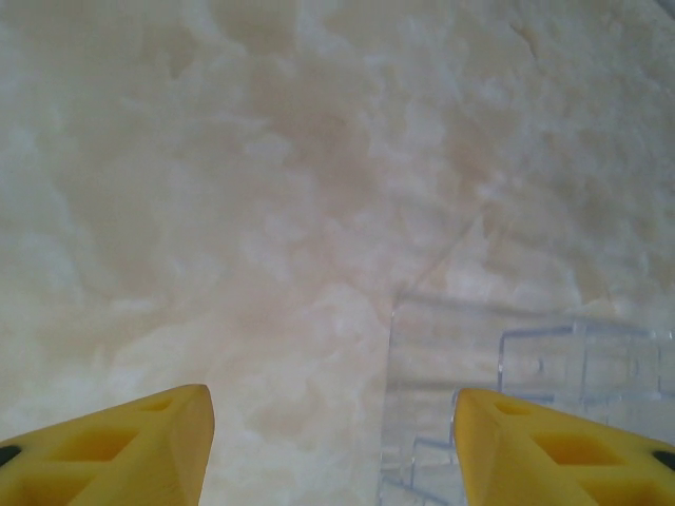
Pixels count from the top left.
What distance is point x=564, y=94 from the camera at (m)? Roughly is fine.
It's 0.27 m away.
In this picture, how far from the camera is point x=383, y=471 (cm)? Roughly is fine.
Somewhere near 20 cm.
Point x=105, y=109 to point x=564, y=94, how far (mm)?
I get 275 mm.
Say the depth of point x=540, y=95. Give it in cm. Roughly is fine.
Somewhere near 26 cm.
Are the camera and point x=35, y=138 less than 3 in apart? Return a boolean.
False
